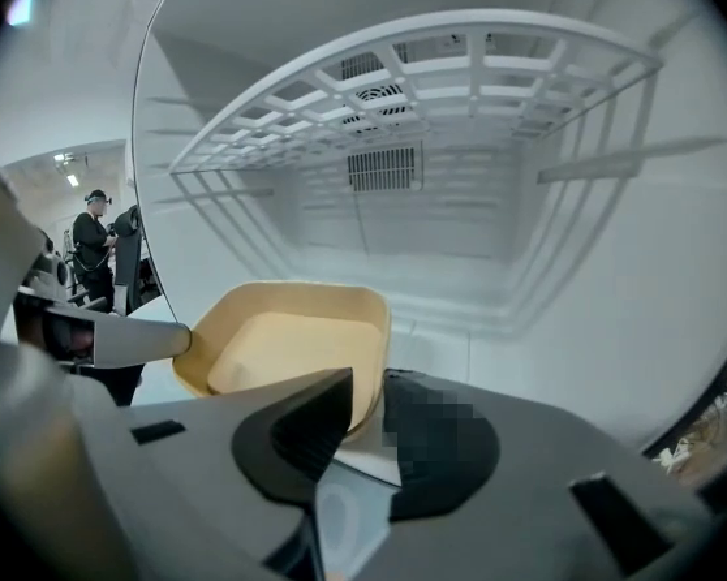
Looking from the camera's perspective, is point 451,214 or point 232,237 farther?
point 232,237

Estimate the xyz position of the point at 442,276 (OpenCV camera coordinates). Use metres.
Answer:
(0.097, -0.016, 0.232)

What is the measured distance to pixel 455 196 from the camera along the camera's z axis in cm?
18.6

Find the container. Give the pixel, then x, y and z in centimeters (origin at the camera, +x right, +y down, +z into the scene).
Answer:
(291,348), at (-6.1, 4.9, 15.9)

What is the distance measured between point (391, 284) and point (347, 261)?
0.07 m

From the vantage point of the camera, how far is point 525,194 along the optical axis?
145mm

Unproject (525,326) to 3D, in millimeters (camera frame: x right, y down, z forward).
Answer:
(168, 41, 169)

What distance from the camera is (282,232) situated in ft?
1.00

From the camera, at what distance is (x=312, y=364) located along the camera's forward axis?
0.497ft

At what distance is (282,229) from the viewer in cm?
30.3

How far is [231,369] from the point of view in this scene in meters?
0.15

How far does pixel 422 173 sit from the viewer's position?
190mm

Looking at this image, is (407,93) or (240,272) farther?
(240,272)

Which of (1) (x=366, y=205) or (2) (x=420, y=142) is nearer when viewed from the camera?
(2) (x=420, y=142)

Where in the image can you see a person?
(94,246)

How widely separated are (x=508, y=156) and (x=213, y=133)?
256mm

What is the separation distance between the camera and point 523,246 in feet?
0.55

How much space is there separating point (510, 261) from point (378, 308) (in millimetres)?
162

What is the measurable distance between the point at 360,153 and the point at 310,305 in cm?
19.0
